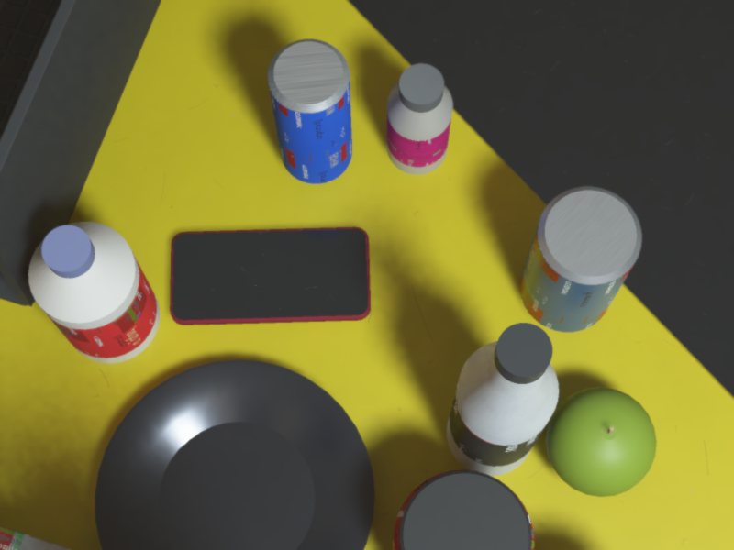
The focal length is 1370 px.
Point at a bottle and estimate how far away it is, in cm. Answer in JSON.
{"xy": [418, 120], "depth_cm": 92.7}
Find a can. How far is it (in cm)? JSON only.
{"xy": [579, 258], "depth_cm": 85.8}
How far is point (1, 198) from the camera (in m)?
0.810
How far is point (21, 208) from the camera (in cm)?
86.0
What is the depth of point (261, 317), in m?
0.966
